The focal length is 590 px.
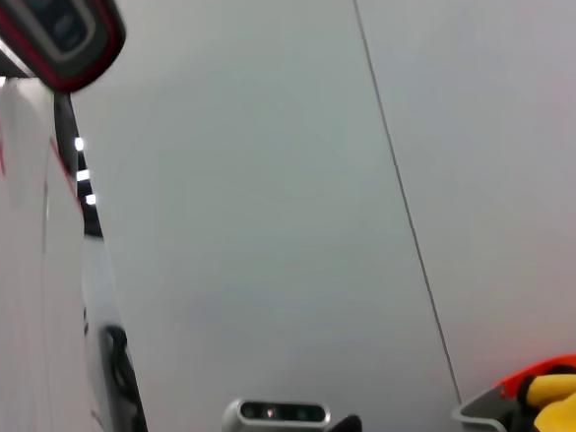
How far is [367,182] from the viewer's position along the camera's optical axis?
2.605 ft

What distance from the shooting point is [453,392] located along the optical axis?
0.784 metres

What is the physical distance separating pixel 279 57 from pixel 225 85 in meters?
0.080

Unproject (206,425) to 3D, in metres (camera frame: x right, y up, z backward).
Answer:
(-0.104, -0.269, -0.769)

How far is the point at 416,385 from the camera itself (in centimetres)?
78.3

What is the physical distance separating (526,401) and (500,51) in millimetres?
453

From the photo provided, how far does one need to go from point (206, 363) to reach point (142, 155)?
0.283m

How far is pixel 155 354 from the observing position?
30.44 inches

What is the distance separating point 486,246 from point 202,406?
0.428 meters

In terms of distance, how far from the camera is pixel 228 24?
802 mm

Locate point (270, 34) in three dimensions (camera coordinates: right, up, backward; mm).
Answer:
(-24, 243, -802)

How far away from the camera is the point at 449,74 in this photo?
80.5 centimetres

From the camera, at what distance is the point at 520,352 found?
790 millimetres

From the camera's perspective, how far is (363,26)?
2.649 ft

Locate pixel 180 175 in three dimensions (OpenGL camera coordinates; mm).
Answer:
(-141, 53, -785)

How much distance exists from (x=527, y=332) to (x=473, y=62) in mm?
367

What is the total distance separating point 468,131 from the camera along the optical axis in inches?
31.55

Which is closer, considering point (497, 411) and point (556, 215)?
point (497, 411)

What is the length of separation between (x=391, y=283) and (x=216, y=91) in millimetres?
346

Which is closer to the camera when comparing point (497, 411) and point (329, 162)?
point (497, 411)
